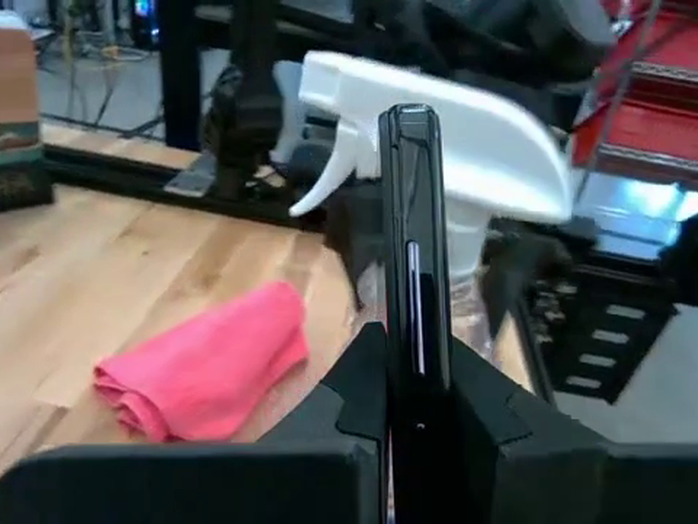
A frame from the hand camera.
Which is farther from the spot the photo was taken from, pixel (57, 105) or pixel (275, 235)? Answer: From the camera's viewpoint, the farther of pixel (57, 105) and pixel (275, 235) is pixel (57, 105).
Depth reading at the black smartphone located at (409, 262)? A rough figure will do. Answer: The z-distance from the camera to the black smartphone located at (409, 262) is 3 inches.
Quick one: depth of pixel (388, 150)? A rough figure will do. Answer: Pixel (388, 150) sits 3 inches from the camera.
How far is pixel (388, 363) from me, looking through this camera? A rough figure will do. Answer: From the lens, pixel (388, 363) is about 3 inches away.
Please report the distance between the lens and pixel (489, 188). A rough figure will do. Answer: Pixel (489, 188) sits 6 inches from the camera.
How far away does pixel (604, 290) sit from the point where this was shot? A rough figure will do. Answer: Relative to the camera, pixel (604, 290) sits at a depth of 25 inches.
